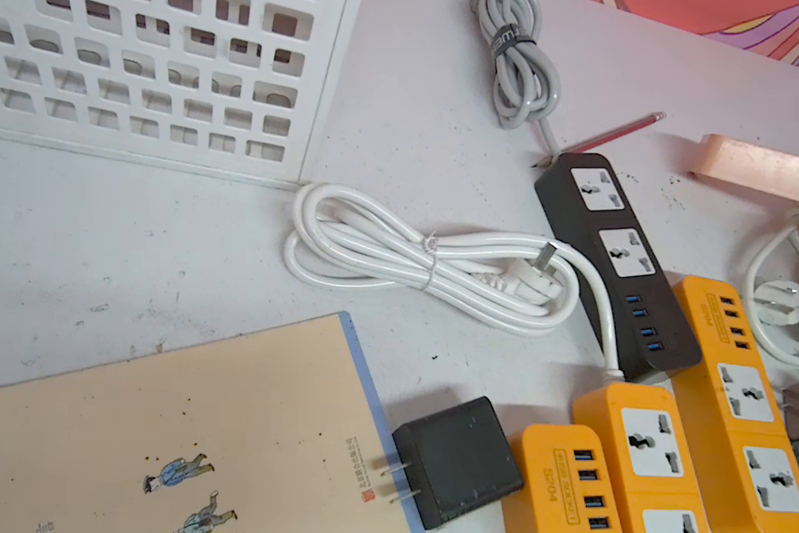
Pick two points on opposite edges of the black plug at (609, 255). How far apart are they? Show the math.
Physical size ≈ 15.7 cm
Edge pixels: (560, 156), (669, 374)
Size in pixels = √((669 - 560)² + (374 - 156)²) = 244 px
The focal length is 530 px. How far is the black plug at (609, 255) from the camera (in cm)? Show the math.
Depth = focal length × physical size / size in pixels = 530 × 15.7 / 244 = 34.1 cm
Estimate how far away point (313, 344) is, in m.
0.293
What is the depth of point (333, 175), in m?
0.353
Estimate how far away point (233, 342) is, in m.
0.280
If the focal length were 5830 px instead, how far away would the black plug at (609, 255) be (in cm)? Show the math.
Depth = focal length × physical size / size in pixels = 5830 × 15.7 / 244 = 375.1 cm
